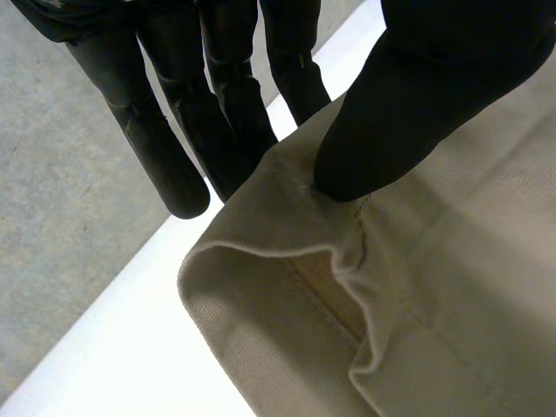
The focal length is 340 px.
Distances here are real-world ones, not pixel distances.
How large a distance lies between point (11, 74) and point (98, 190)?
0.213 m

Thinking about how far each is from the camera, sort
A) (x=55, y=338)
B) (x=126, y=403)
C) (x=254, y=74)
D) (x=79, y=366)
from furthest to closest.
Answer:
(x=254, y=74)
(x=55, y=338)
(x=79, y=366)
(x=126, y=403)

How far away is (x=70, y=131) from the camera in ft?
1.892

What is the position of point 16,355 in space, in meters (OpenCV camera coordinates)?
(-0.445, 0.250, 0.575)

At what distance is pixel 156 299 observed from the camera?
1.709 ft

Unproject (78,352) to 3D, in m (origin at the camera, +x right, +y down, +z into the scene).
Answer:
(-0.322, 0.233, 0.546)

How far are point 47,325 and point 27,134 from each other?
328mm

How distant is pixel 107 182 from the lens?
2.021 ft

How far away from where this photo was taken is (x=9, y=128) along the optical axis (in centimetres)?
53.3

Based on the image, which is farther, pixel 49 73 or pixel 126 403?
pixel 49 73

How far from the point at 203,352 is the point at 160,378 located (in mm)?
66

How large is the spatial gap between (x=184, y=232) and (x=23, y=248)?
10.32 inches

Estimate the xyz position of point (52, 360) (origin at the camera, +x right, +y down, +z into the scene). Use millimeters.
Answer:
(-382, 258, 574)

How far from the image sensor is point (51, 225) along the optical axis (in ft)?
1.898

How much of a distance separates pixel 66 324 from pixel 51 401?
0.141 meters

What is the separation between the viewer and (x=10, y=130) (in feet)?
1.755

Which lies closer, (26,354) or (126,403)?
(126,403)

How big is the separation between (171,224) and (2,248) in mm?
266

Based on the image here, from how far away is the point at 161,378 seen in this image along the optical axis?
0.409 metres

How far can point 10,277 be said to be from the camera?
0.557 meters

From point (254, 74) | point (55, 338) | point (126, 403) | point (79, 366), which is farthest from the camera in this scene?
point (254, 74)

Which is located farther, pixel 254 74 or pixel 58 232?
pixel 254 74

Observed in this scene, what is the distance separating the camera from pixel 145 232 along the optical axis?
0.662 metres
